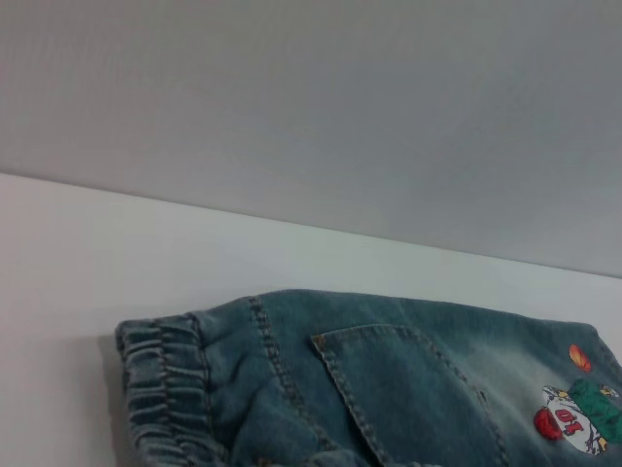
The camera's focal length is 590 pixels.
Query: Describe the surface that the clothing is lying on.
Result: A plain white surface
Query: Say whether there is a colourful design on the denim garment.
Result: Yes, there is a colourful design on the denim.
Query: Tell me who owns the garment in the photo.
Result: Can't tell from the photo
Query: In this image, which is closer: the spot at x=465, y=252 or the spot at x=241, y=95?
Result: the spot at x=241, y=95
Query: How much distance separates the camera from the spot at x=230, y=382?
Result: 30.4 centimeters
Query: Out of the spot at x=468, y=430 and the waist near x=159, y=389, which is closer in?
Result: the waist near x=159, y=389
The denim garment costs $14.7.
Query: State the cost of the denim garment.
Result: The denim garment costs $14.7.
